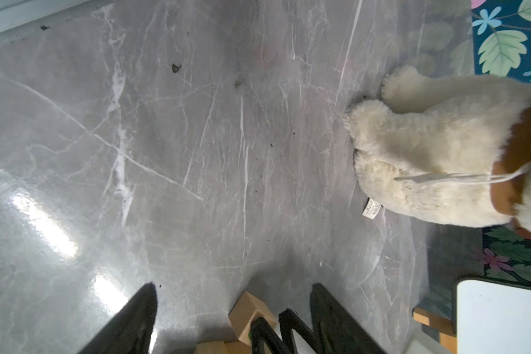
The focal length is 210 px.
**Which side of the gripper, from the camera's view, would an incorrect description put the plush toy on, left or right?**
left

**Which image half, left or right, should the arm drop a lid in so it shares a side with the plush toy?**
right

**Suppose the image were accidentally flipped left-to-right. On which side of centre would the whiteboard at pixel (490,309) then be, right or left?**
left

